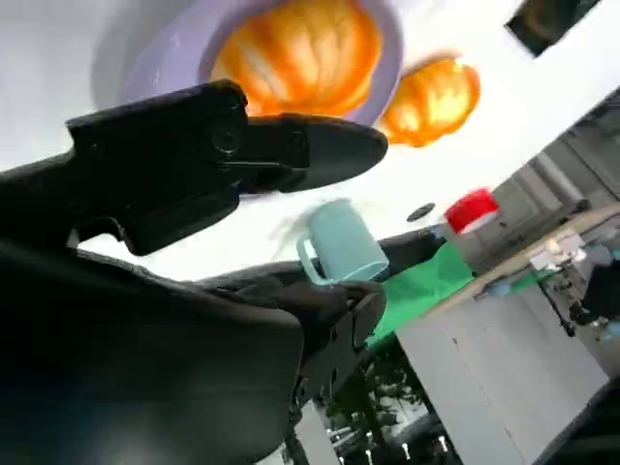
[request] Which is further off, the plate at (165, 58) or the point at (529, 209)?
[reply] point at (529, 209)
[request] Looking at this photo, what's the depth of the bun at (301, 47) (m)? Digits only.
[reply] 0.202
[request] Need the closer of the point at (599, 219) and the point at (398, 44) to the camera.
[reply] point at (398, 44)
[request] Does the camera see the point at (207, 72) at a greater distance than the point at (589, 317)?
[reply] no
